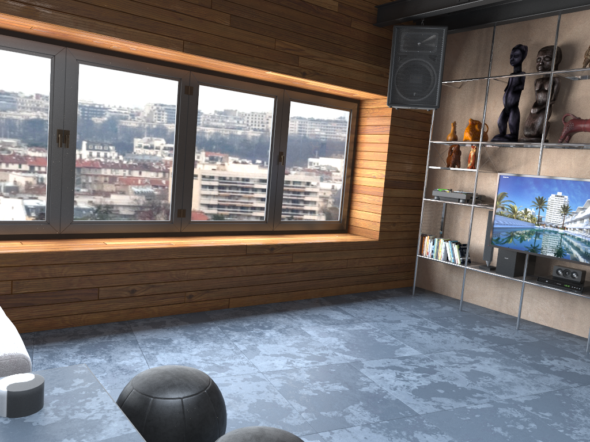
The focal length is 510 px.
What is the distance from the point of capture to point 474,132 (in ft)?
15.4

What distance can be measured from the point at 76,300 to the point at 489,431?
2666mm

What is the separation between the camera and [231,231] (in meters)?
4.66

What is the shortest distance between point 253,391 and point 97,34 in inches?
96.4

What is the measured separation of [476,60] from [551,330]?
2.65 meters

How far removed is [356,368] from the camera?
3.18m

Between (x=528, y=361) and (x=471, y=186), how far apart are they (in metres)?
2.02

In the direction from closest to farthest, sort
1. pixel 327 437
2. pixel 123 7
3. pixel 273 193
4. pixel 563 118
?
pixel 327 437 < pixel 123 7 < pixel 563 118 < pixel 273 193

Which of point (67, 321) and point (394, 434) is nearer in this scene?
point (394, 434)

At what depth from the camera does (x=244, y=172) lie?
468cm

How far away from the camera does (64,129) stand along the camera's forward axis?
3.69 metres

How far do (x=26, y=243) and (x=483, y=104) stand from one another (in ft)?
13.7

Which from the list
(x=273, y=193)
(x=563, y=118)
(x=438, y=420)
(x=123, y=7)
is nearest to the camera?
(x=438, y=420)

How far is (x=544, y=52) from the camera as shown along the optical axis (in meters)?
4.27

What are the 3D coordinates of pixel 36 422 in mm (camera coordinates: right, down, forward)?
(-743, 580, 1465)

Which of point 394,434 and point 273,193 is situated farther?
point 273,193

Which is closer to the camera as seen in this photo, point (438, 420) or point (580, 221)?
point (438, 420)

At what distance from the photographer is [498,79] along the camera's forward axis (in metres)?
4.86

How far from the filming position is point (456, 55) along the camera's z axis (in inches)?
206

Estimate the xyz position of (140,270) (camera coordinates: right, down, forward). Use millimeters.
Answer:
(-1120, 370, 3713)

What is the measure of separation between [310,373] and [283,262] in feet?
5.14

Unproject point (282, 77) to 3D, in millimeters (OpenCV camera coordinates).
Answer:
(-106, -1221, 4371)

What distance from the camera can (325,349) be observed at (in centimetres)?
346
